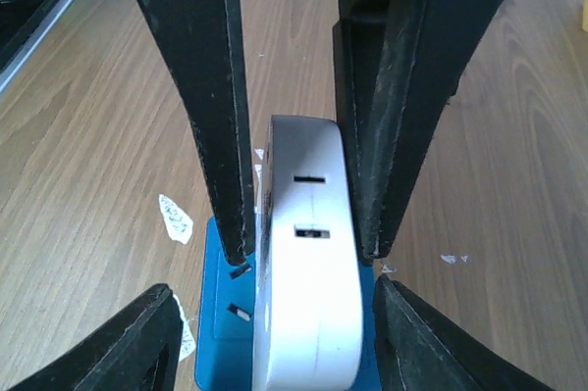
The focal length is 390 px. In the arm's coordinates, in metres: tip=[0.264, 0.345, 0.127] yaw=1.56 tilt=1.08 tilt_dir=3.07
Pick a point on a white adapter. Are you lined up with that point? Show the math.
White adapter: pixel (307, 306)
Spot straight below the gripper: (277, 304)
Error right in the picture ≈ 0.003 m
Error up in the picture ≈ -0.007 m
Picture right, in the arm's axes = (cos(yaw), sin(yaw)) = (cos(1.56), sin(1.56)) = (0.011, 1.000)
Picture up, in the arm's axes = (-sin(yaw), cos(yaw)) = (-1.000, 0.011)
Move = error right * picture right + error up * picture up = 0.003 * (0.011, 1.000) + (-0.007) * (-1.000, 0.011) = (0.007, 0.003) m
Goal = tip + move = (0.264, 0.345) + (0.007, 0.003) = (0.271, 0.348) m
Length of the move = sqrt(0.007^2 + 0.003^2) = 0.008 m
Lined up (within 0.02 m)? 0.008 < 0.02, so yes
